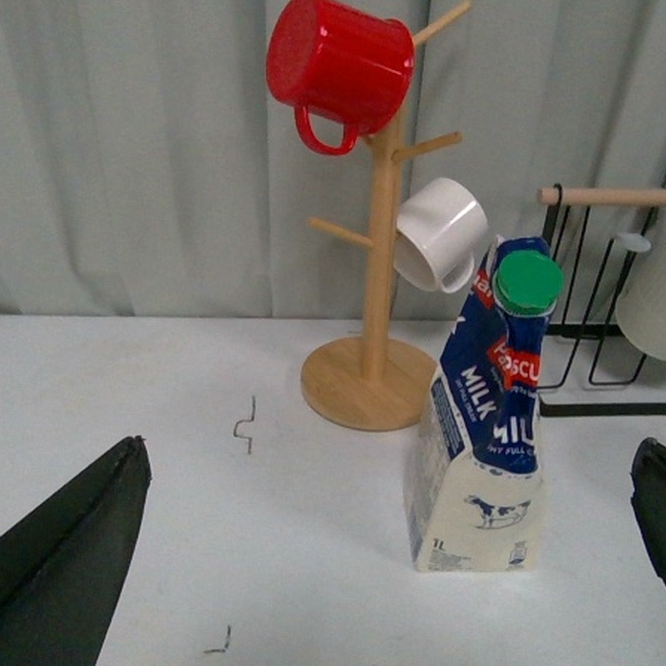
Across, is the cup at <341, 63> bigger than 0.2 meters? Answer in JSON. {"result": false}
Across, is the green cap bigger than 0.046 meters? Answer in JSON. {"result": false}
